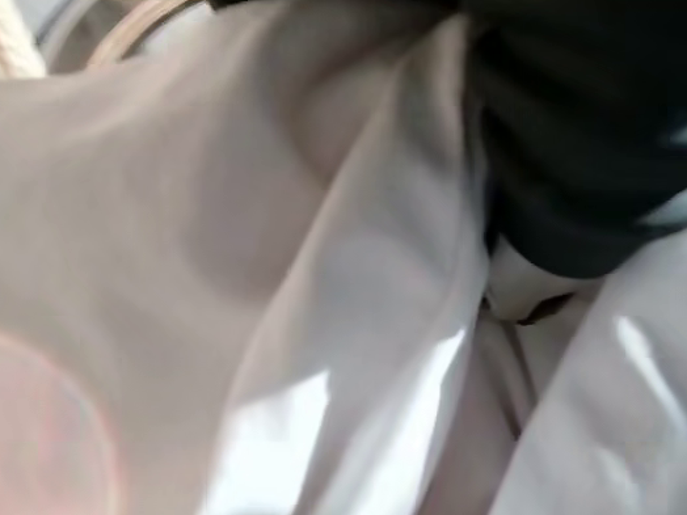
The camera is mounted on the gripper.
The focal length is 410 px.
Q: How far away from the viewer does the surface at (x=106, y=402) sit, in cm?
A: 11.8 cm
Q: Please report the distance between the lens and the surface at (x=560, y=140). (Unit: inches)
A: 2.6 in
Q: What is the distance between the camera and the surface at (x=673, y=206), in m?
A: 0.062 m
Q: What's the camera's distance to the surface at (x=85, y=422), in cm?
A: 12.0 cm
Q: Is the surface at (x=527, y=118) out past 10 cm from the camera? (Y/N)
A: N
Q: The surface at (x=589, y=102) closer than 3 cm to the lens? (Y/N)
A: N
